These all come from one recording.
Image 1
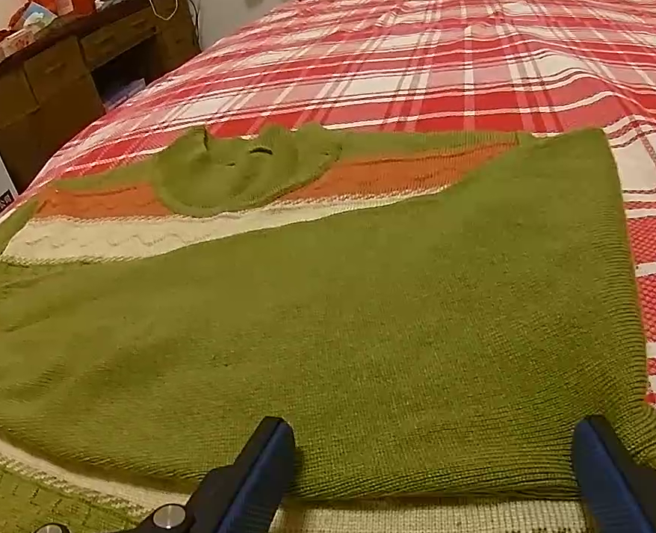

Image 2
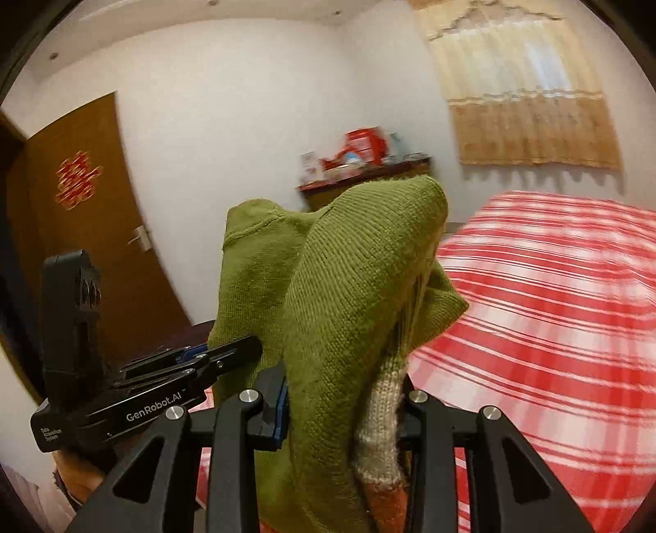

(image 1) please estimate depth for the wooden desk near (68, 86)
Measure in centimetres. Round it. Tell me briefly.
133 cm from the camera.
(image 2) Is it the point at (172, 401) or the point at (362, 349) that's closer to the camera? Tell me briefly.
The point at (362, 349) is nearer.
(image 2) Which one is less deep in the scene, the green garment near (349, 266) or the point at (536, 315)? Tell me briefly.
The green garment near (349, 266), I think.
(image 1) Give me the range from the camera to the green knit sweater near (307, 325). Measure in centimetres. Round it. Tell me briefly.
The green knit sweater near (307, 325) sits about 15 cm away.
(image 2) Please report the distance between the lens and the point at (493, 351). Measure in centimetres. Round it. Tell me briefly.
I'd estimate 28 cm.
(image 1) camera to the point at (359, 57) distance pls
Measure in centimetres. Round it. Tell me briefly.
Roughly 43 cm from the viewpoint.
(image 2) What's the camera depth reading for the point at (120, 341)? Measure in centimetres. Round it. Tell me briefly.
I'd estimate 108 cm.
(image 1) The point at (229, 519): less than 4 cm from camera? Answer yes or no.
No.
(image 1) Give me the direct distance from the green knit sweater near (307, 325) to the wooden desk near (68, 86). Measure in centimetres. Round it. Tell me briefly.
My estimate is 164 cm.
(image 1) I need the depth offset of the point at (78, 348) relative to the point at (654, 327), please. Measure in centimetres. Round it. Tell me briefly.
by 4 cm
